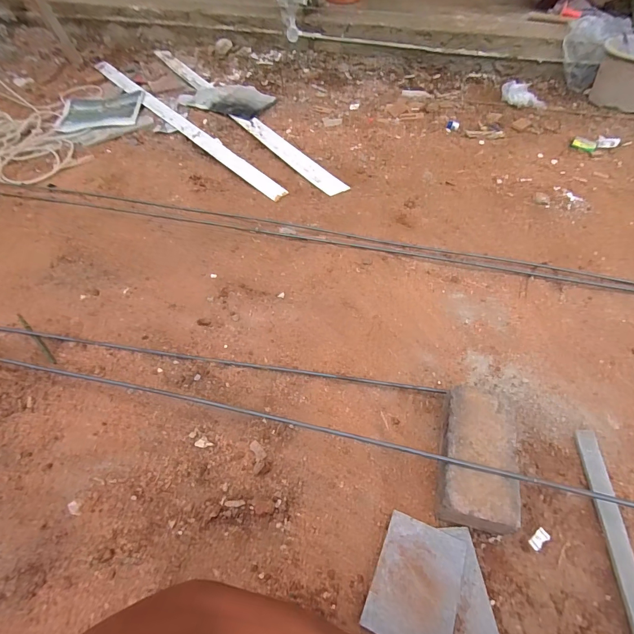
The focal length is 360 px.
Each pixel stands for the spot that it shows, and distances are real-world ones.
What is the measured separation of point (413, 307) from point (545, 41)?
4.989ft

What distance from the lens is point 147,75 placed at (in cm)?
173.0

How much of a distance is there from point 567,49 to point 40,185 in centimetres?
211.9

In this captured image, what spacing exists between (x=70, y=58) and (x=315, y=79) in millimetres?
1359

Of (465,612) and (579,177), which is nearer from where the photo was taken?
(465,612)

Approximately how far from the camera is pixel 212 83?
1638 millimetres

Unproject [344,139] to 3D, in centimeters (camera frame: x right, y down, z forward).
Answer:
(10.5, -67.2, 135.4)

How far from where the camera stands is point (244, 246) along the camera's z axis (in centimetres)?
98.7

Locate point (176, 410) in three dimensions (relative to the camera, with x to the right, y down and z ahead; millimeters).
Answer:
(-261, 173, 666)

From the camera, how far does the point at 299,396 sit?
69.2 cm

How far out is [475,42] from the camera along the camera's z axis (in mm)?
1590

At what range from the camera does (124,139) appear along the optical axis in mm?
1408

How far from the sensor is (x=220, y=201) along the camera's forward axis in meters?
1.13

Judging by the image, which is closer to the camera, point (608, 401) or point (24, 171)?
point (608, 401)

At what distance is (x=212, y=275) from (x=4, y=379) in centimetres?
46.5

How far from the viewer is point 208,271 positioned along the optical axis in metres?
0.92

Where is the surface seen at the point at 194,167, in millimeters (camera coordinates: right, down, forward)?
(-446, -544, 1303)

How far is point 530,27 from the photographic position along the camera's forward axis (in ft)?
5.22

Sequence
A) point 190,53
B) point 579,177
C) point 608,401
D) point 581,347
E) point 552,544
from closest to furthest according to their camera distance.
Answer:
point 552,544 → point 608,401 → point 581,347 → point 579,177 → point 190,53

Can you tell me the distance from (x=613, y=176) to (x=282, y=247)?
109.1cm

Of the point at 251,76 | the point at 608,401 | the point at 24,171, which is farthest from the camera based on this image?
the point at 251,76

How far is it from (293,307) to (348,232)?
0.32 m

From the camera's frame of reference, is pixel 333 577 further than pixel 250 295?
No
